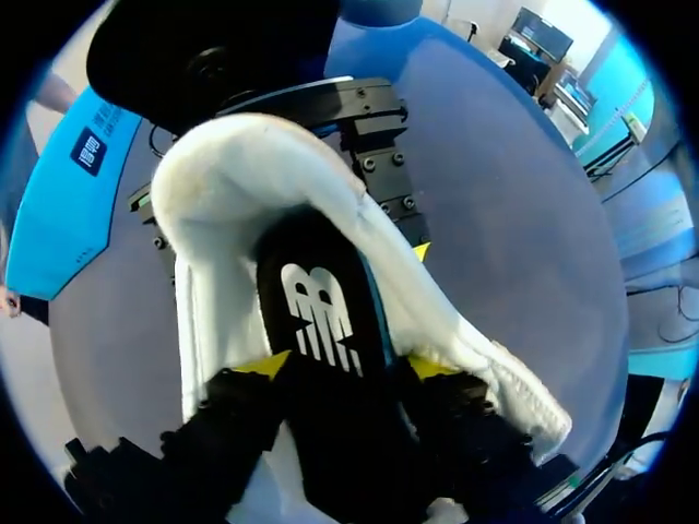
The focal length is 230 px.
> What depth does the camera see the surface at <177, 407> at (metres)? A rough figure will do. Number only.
0.12
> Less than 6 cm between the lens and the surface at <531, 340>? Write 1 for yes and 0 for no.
0
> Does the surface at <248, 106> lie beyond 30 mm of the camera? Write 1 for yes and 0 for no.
1
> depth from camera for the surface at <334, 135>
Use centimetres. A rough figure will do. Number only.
17
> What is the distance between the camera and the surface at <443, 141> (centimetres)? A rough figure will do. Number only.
18
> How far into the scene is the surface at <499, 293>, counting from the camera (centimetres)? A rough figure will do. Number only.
15
